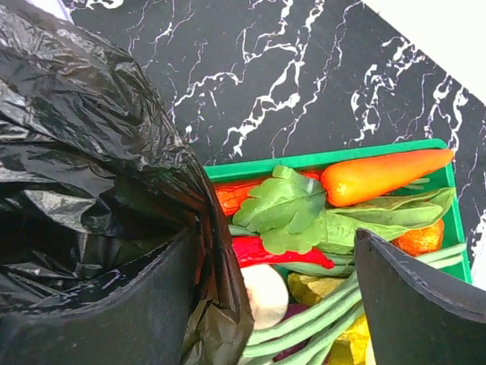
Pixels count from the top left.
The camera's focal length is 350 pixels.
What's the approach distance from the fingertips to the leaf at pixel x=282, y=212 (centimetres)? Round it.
That'd be 12 centimetres.
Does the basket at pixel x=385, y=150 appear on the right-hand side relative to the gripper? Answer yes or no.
yes
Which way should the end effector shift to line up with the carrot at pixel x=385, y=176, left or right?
For the carrot at pixel x=385, y=176, it's right.
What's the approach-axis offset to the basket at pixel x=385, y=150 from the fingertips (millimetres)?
I'd say 204 millimetres.
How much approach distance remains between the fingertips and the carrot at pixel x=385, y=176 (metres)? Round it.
0.17 metres.
